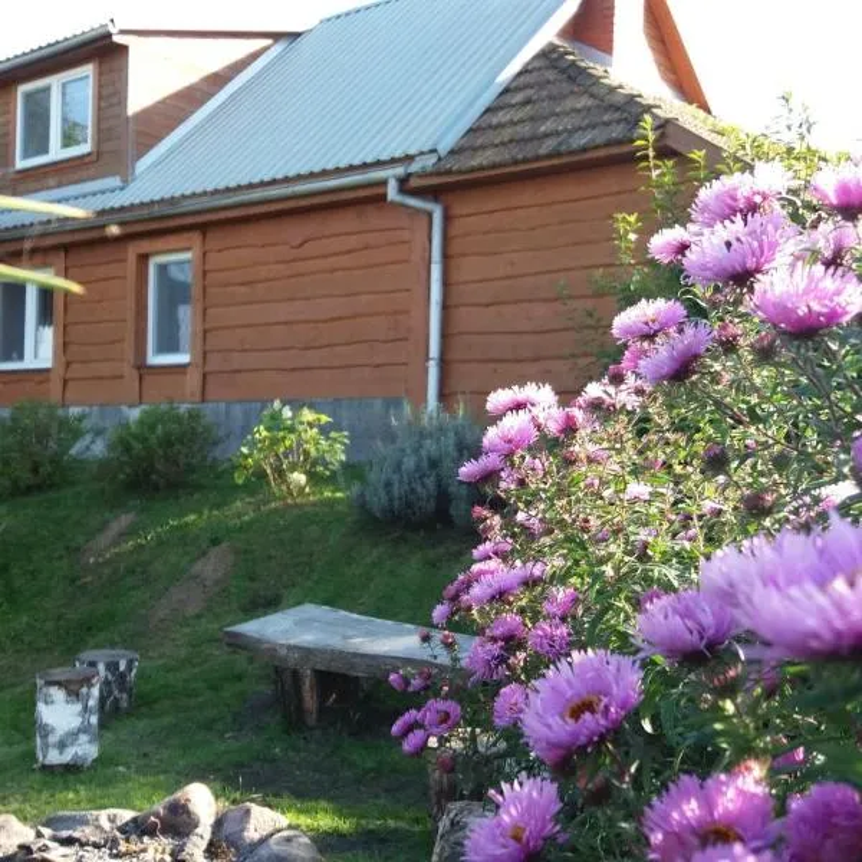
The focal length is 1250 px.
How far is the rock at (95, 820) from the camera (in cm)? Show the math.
Edges: (43, 820), (132, 818)
Physical span ≈ 31.2 cm
Span in pixels = √((132 - 43)² + (820 - 818)²) = 89 px
Distance from the camera = focal length × physical span / span in pixels = 1250 × 31.2 / 89 = 438.2 cm
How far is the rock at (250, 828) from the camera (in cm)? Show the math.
Edges: (218, 850), (274, 810)
Physical span ≈ 23.1 cm
Span in pixels = √((274 - 218)² + (850 - 810)²) = 69 px
Distance from the camera = focal length × physical span / span in pixels = 1250 × 23.1 / 69 = 418.5 cm
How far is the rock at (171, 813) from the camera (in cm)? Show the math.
Edges: (139, 832), (210, 788)
Physical span ≈ 28.5 cm
Span in pixels = √((210 - 139)² + (832 - 788)²) = 84 px
Distance from the camera = focal length × physical span / span in pixels = 1250 × 28.5 / 84 = 424.1 cm
